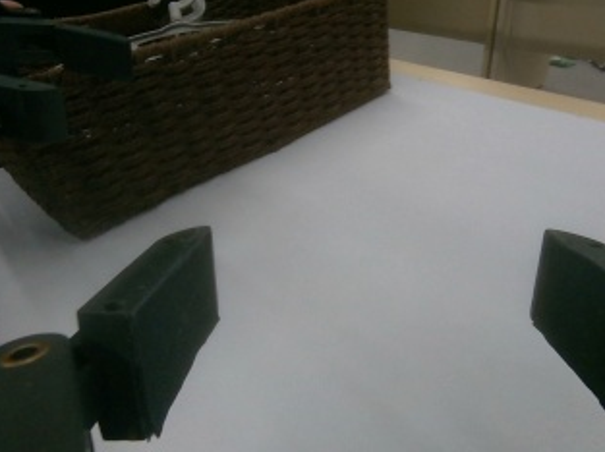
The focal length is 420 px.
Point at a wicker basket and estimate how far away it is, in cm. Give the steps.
Pixel: (240, 84)
Edges: (172, 38), (235, 164)
Apparent size = √((235 − 172)² + (164 − 38)²) = 141 px
Actual size ≈ 11.6 cm
Depth = focal length × actual size / apparent size = 420 × 11.6 / 141 = 34.6 cm
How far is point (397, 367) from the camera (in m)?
0.22
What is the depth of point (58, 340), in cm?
6.5
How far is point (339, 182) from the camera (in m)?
0.36
